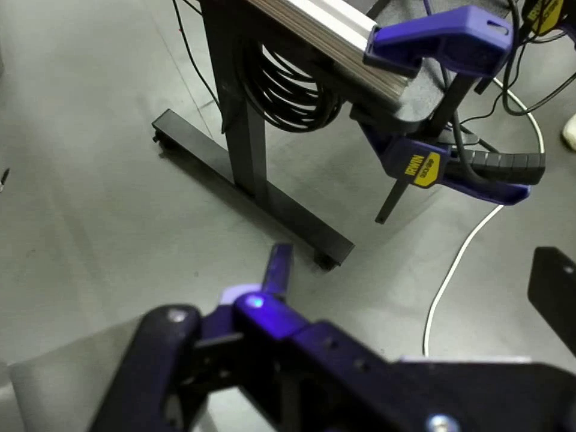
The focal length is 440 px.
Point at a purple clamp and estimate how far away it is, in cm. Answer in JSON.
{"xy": [465, 36], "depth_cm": 24.0}
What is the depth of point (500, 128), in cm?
131.7
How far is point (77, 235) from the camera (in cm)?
103.0
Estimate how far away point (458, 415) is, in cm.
7.2
